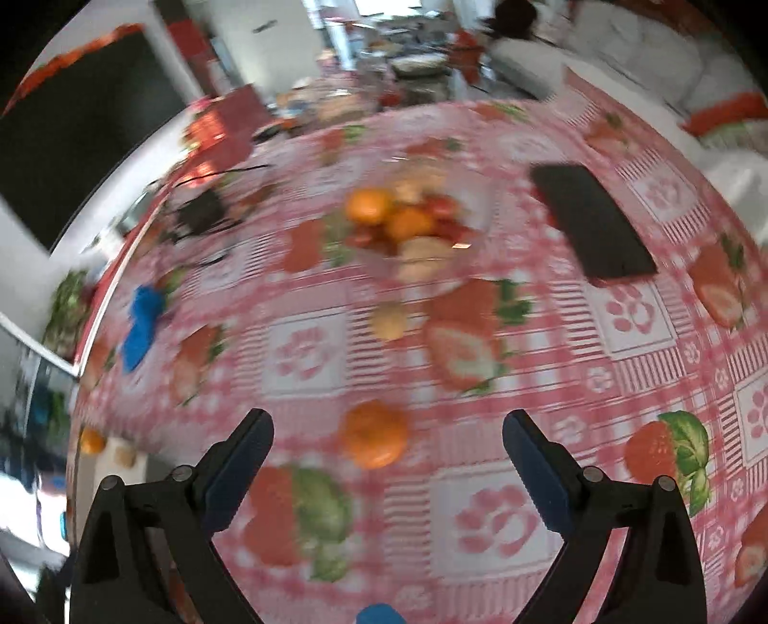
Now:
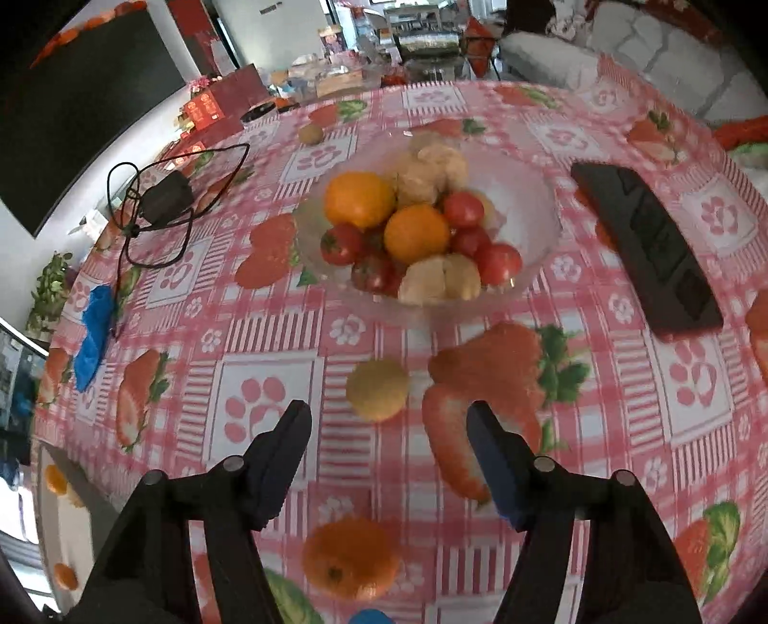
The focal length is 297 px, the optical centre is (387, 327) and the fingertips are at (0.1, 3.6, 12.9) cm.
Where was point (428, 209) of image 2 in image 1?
[416, 210]
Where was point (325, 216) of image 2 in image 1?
[348, 218]
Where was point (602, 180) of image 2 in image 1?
[555, 177]
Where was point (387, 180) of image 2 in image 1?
[389, 193]
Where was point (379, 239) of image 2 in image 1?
[383, 230]
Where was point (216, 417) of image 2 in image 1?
[269, 361]
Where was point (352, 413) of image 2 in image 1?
[373, 341]
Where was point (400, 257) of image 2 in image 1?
[398, 240]
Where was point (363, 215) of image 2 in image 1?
[373, 217]
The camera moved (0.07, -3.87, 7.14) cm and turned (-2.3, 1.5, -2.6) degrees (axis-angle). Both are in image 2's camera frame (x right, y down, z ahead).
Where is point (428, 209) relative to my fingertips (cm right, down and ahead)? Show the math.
In image 1: (416, 210)
Lens distortion: too large to triangulate
Estimated depth ≈ 13.6 cm
Right of the camera ≈ 2.0 cm
Down from the camera ≈ -5.8 cm
From the fingertips = (right, down, depth) − fingertips = (2.0, -5.8, 13.6) − (0.1, 3.6, 12.9) = (1.9, -9.4, 0.7) cm
Between the fingers? no
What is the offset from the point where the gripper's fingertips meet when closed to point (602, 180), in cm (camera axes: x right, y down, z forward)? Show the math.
In image 1: (555, 177)
Lens distortion: too large to triangulate
Estimated depth ≈ 16.3 cm
Right of the camera ≈ 16.6 cm
Down from the camera ≈ -11.4 cm
From the fingertips = (right, down, depth) − fingertips = (16.6, -11.4, 16.3) − (0.1, 3.6, 12.9) = (16.5, -15.0, 3.4) cm
Between the fingers? no
